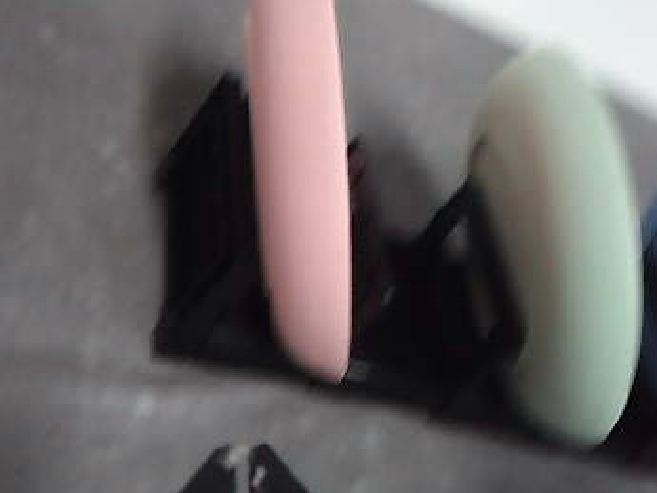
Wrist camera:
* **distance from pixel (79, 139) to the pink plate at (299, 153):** 7.2 inches.
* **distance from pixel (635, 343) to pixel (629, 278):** 1.1 inches.
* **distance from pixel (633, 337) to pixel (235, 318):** 6.4 inches.
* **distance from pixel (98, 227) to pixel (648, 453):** 13.4 inches.
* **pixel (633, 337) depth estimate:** 14.0 inches.
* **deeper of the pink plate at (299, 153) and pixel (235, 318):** Pixel (235, 318).
